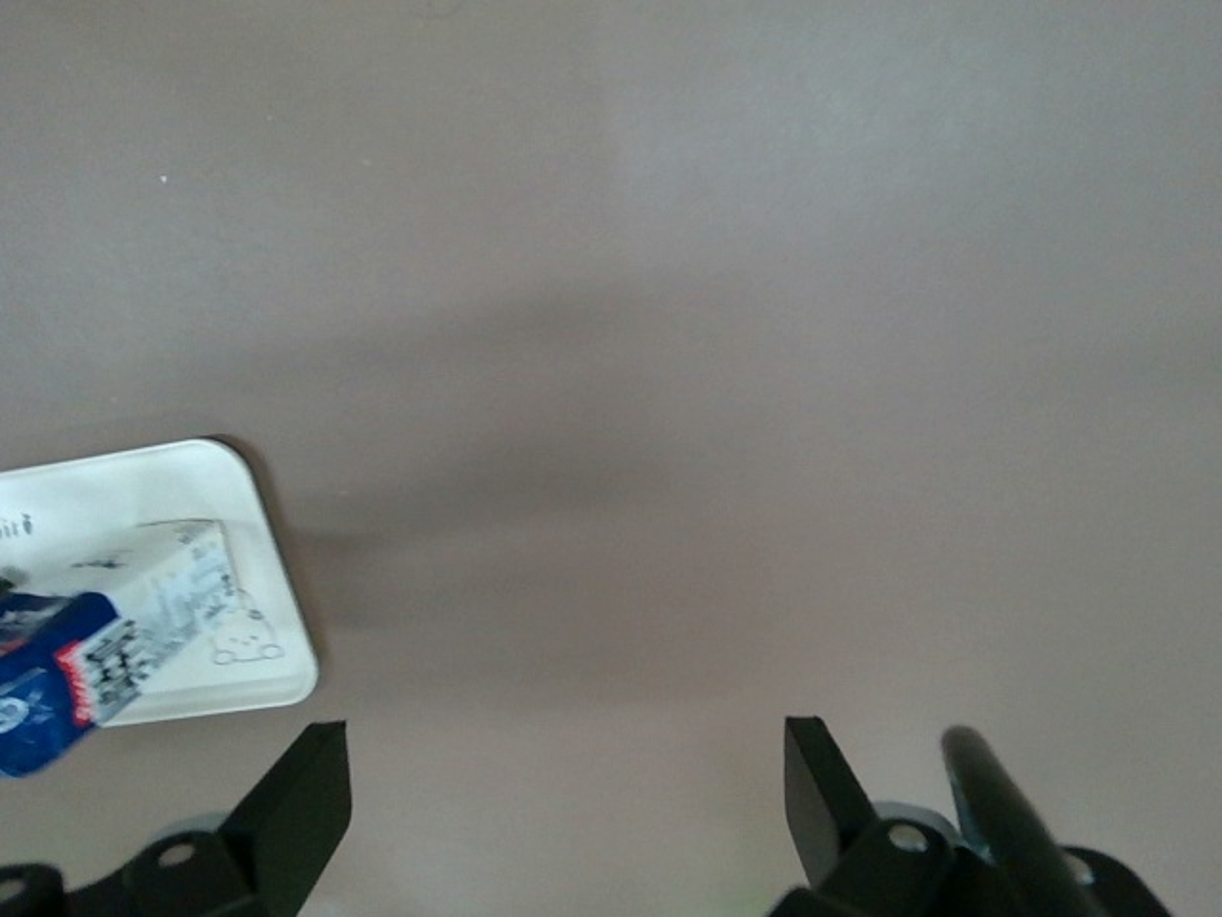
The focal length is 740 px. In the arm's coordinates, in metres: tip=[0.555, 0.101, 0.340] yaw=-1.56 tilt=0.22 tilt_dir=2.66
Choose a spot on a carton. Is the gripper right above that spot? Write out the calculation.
Carton: pixel (77, 669)
Spot straight below the gripper: (647, 394)
Error right in the image ~ -0.309 m
Error up in the image ~ -0.124 m
Image right, in the arm's axes = (cos(yaw), sin(yaw)) = (cos(-1.56), sin(-1.56)) = (0.011, -1.000)
Image up, in the arm's axes = (-sin(yaw), cos(yaw)) = (1.000, 0.011)
Move = error right * image right + error up * image up = -0.309 * (0.011, -1.000) + (-0.124) * (1.000, 0.011) = (-0.127, 0.308) m
New position = tip + move = (0.555, 0.101) + (-0.127, 0.308) = (0.428, 0.409) m
Length of the move = sqrt((-0.127)**2 + 0.308**2) = 0.333 m
Lined up (within 0.02 m)? 0.333 >= 0.02, so no
